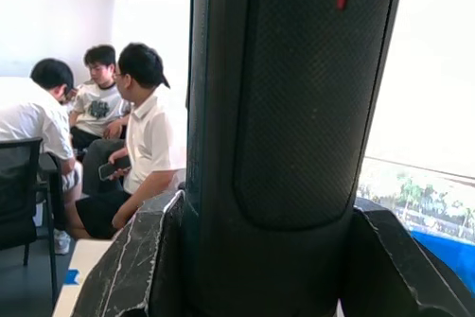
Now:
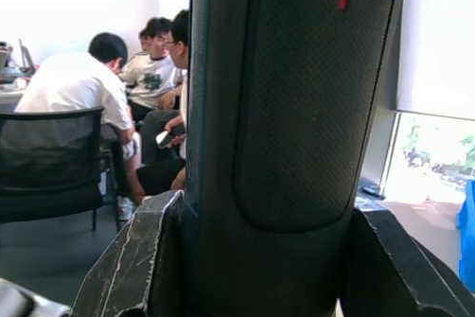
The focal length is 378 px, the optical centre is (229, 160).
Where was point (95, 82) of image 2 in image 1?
[35, 110]
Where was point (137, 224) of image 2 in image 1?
on the gripper
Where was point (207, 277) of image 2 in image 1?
on the gripper
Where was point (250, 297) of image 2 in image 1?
on the gripper
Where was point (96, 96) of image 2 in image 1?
[37, 124]
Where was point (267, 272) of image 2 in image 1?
on the gripper
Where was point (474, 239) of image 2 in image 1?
hidden
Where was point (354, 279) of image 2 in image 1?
on the gripper
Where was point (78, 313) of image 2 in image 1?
on the gripper
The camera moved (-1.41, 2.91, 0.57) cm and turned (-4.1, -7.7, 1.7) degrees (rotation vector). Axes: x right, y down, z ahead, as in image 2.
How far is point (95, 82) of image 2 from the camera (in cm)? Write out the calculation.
Same point in image 1: (35, 110)
Lens distortion: small
Without the rotation = (35, 110) rotated by (4.1, 7.7, -1.7) degrees = (92, 91)
Parallax in y = 91 − 82 = 9 px, too small to triangulate
Depth ≈ 150.9 cm
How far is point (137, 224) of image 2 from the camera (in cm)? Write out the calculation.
Same point in image 1: it moves with the camera, so can't triangulate
Depth ≈ 7.5 cm
